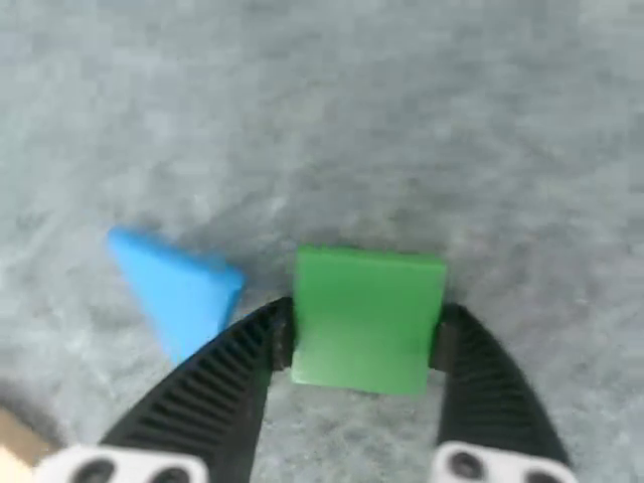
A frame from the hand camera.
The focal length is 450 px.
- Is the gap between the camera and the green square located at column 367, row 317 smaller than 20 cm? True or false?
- true
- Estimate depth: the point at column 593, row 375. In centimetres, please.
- about 12.1 cm
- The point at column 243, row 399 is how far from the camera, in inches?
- about 3.5 in
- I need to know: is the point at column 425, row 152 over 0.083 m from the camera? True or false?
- true
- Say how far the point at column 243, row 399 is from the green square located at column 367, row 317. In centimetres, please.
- about 3.8 cm
